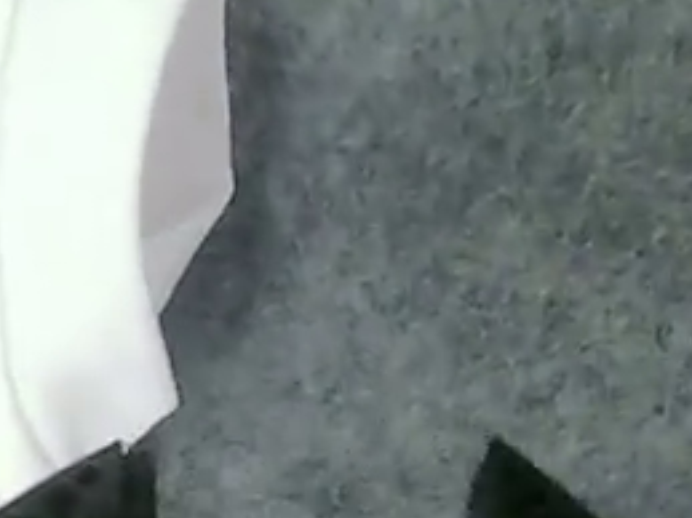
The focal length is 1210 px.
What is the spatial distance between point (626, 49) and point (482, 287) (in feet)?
0.118

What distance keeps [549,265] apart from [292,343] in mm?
37

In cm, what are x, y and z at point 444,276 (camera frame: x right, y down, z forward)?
(1.3, 0.2, 16.8)

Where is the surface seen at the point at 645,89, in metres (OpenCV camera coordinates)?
(0.039, -0.022, 0.166)

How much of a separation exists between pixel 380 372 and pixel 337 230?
0.021 metres

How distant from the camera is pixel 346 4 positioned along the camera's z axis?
158 mm

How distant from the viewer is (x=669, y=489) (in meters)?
0.181

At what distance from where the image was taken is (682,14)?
0.165m

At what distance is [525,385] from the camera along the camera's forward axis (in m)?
0.174

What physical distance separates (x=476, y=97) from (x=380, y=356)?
3.7 centimetres

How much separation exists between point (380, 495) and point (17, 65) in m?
0.082

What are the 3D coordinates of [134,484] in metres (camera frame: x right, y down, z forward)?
(-0.021, 0.023, 0.121)

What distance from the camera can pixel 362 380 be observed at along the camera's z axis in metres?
0.170

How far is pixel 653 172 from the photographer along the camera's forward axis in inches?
6.64

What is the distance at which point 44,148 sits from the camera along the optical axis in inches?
5.05

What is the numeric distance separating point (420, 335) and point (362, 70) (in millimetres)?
37

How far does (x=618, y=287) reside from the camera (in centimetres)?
17.2

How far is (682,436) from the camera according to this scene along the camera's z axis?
0.179 metres
